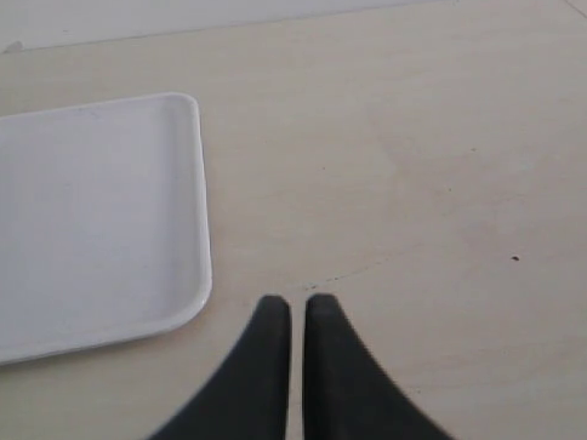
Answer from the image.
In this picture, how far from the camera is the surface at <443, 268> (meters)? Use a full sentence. Relative to the camera, the surface at <443, 268> sits at a depth of 0.343 m.
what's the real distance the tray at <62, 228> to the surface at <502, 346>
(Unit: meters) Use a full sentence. As the crow flies, the tray at <62, 228> to the surface at <502, 346> is 0.281 m.
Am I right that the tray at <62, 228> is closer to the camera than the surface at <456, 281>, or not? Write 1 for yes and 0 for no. 0
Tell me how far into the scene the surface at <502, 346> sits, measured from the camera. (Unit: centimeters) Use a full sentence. From the lens, the surface at <502, 346> is about 30.0 cm away.
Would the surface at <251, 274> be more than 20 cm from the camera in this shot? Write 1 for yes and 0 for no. 1
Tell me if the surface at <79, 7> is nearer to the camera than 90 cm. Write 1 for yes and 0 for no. 1
